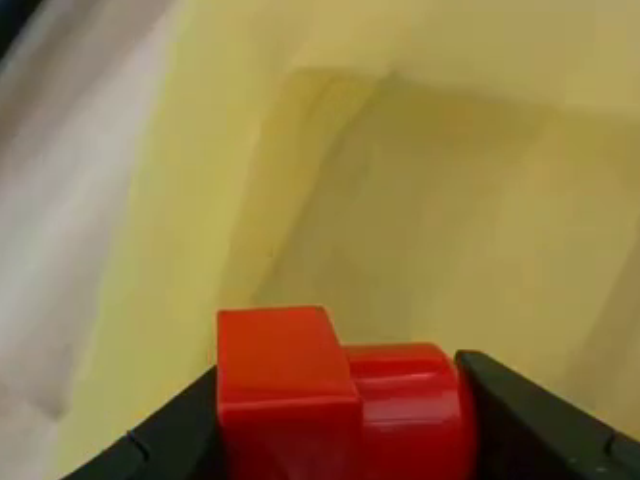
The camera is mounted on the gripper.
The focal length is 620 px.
Between the point at 58,54 and the point at 243,194, what's the distance (mm)? Reply in plain English.
Answer:
Close to 95 millimeters.
What's the range from the camera to the point at 327,189 (mm)? Reply in plain English.
Answer:
About 218 millimeters.
Depth to the point at 485,335, please. In mm, please. Reply in plain English.
Answer:
About 202 millimeters.
Is it the point at 418,427 or the point at 58,54 that's farther from the camera? Reply in plain English.
Answer:
The point at 58,54 is more distant.
